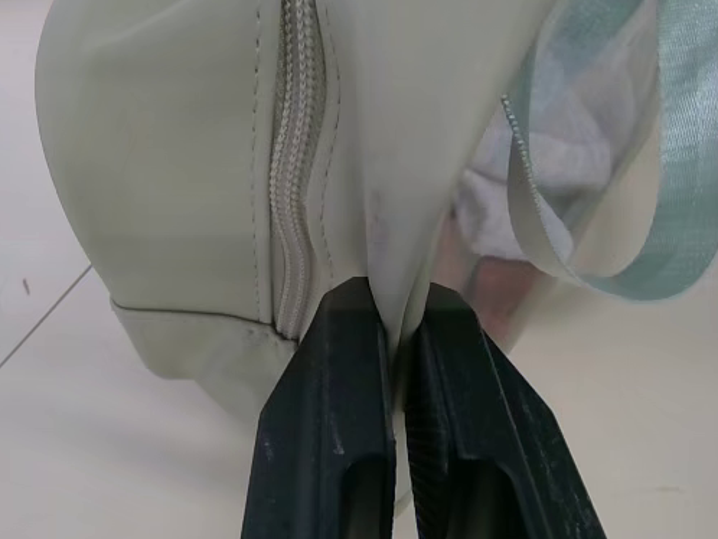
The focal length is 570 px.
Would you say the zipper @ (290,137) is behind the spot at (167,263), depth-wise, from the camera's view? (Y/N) N
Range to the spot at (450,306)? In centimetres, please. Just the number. 7.6
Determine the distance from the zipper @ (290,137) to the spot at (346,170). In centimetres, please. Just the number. 1.2
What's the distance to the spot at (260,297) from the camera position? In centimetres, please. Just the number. 12.1
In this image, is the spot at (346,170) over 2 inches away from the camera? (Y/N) Y
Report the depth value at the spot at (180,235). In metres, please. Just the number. 0.117
